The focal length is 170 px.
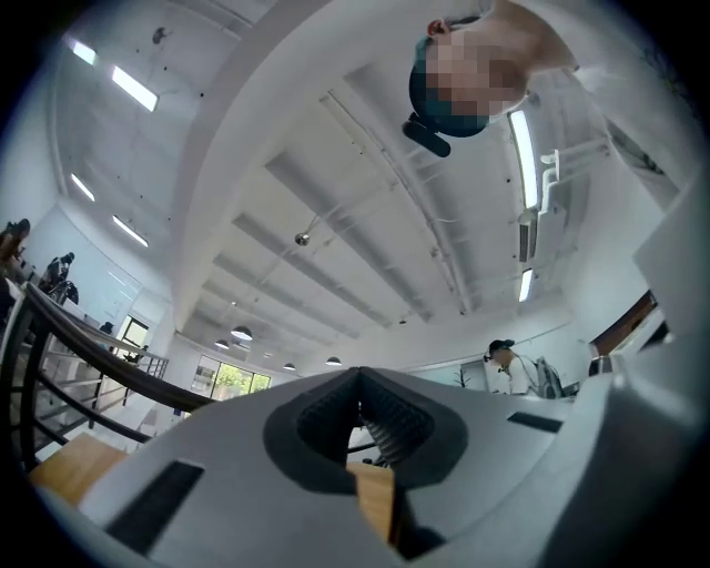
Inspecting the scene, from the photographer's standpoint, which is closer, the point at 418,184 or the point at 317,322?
the point at 418,184

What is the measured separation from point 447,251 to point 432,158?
1557mm

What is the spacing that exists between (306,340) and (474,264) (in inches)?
235.54

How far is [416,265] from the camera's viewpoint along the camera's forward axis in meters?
3.353

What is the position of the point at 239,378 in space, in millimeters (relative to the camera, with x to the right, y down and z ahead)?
(-4919, 3984, 5762)

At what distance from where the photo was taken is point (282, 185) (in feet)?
6.802

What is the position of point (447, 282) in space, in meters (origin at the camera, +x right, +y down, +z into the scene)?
(1.995, -0.069, 3.325)

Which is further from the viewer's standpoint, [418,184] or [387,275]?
[387,275]

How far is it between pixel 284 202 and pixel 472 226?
3.098 meters

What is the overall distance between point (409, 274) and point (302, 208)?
100.95 inches

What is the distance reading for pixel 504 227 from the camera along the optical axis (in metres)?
2.202

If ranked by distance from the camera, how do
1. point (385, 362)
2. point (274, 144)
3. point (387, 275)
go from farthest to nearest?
point (385, 362), point (387, 275), point (274, 144)

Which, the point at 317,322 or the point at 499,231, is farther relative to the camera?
the point at 317,322

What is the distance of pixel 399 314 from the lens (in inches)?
203.44

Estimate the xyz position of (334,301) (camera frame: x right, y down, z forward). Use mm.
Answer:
(-569, 444, 4678)

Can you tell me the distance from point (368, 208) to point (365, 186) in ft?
1.124

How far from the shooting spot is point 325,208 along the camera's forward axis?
2499mm

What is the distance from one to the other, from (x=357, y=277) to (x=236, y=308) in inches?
160.74

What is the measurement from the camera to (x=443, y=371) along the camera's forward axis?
15.029ft

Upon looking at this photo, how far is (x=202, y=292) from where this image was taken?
4.171 meters

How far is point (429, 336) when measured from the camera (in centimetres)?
487.9

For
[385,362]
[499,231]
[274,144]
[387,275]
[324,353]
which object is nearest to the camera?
[274,144]

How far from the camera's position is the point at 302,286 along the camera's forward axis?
420.5cm
